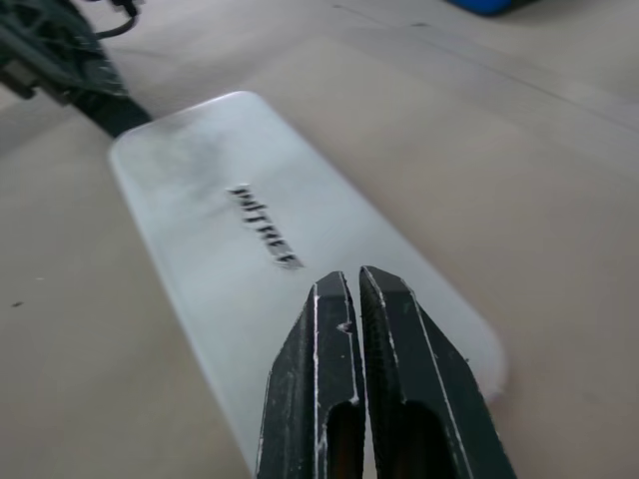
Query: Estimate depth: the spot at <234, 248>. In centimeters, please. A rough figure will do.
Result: 15 cm.
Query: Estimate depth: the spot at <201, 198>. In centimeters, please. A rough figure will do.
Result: 17 cm.
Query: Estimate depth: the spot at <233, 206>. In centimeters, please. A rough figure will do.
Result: 16 cm.
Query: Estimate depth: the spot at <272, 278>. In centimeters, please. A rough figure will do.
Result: 14 cm.
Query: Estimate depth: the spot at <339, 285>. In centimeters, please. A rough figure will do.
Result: 8 cm.
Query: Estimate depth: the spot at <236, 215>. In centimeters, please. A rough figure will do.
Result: 16 cm.
